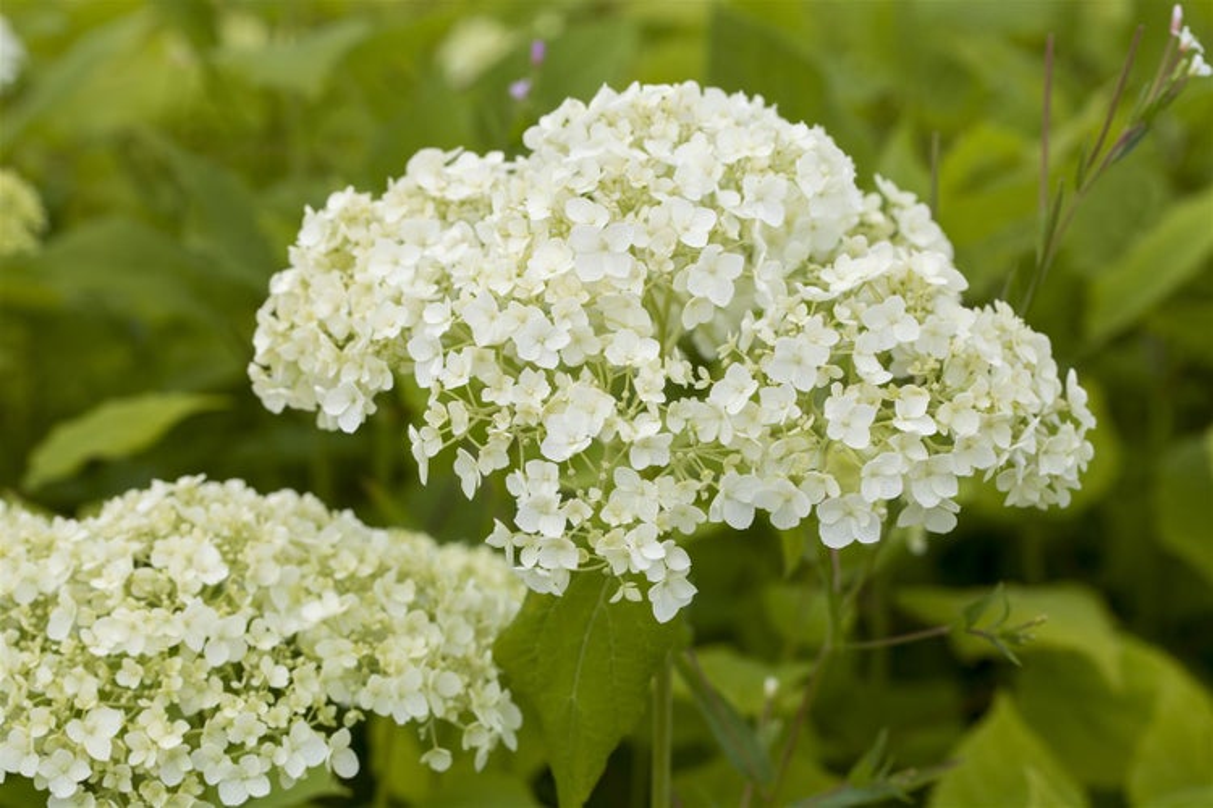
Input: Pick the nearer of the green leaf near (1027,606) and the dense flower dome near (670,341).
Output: The dense flower dome is the nearer one.
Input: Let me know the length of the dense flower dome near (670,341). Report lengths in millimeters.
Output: About 183mm.
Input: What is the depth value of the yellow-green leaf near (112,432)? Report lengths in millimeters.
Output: Somewhere near 749mm.
